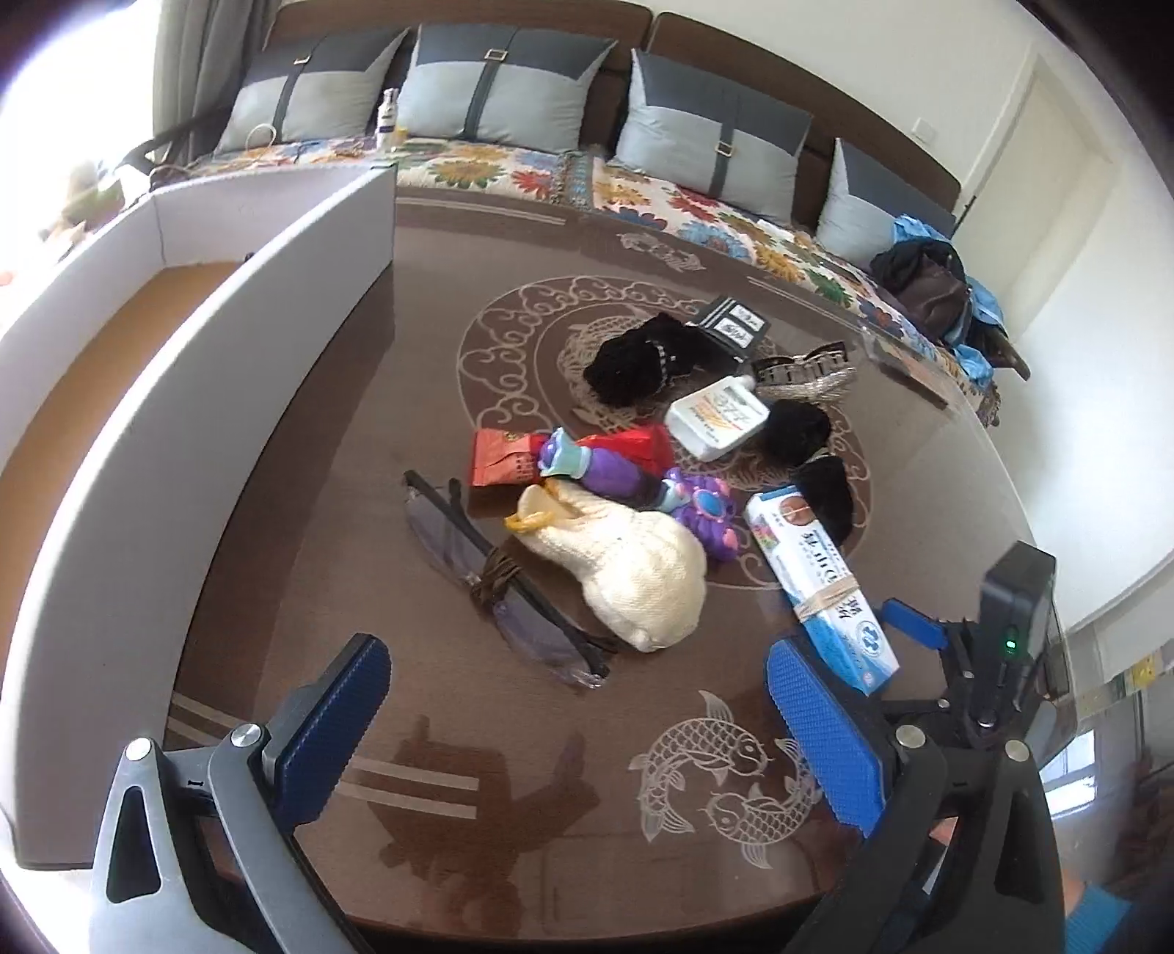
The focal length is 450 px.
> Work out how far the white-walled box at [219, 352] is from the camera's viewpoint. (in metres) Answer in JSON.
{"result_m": 0.154}
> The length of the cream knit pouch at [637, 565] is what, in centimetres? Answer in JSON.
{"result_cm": 10.5}
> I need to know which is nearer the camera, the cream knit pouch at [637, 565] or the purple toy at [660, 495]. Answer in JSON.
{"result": "cream knit pouch"}
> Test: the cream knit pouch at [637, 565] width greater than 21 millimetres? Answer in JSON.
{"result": true}
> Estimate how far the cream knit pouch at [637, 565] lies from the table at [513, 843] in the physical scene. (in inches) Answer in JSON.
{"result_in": 5.3}
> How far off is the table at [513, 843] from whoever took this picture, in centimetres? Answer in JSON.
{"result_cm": 15.4}
